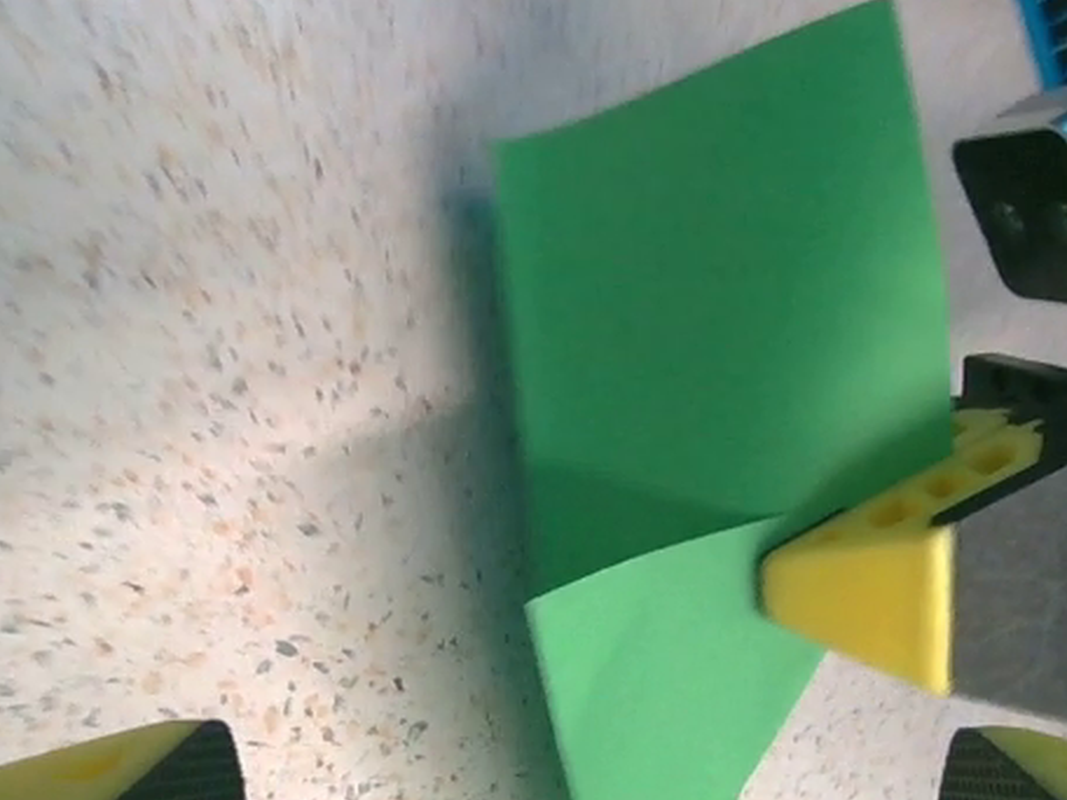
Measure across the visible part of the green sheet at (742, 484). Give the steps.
Actual size ≈ 8.7 cm
Opposite edges: (529, 502), (914, 471)
Size in pixels = √((914 − 529)² + (502 − 471)²) = 386 px
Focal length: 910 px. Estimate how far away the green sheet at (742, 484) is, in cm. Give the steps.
Depth = focal length × actual size ÷ size in pixels = 910 × 8.7 ÷ 386 = 20.5 cm
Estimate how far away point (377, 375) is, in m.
0.22
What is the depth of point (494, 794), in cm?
22.6
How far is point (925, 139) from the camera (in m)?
0.45
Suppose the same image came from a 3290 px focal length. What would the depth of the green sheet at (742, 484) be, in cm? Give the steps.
Depth = focal length × actual size ÷ size in pixels = 3290 × 8.7 ÷ 386 = 74.2 cm
